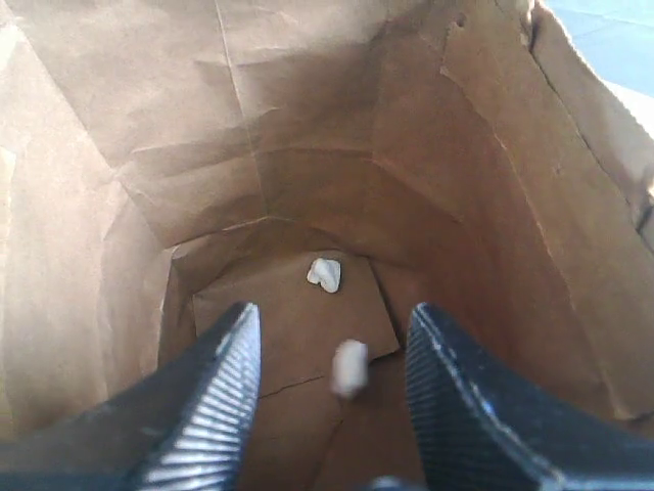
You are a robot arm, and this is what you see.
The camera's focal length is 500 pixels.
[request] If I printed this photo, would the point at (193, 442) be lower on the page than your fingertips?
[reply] Yes.
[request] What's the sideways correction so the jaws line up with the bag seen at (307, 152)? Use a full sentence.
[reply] The horizontal offset in the image from the tool tip to the bag seen at (307, 152) is 1.0 centimeters left.
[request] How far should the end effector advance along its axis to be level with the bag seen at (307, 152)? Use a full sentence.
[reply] The gripper's remaining advance to be level with the bag seen at (307, 152) is 18.1 centimeters.
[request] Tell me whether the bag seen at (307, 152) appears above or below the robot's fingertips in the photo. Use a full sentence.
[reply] In the photo, the bag seen at (307, 152) is above the robot's fingertips.
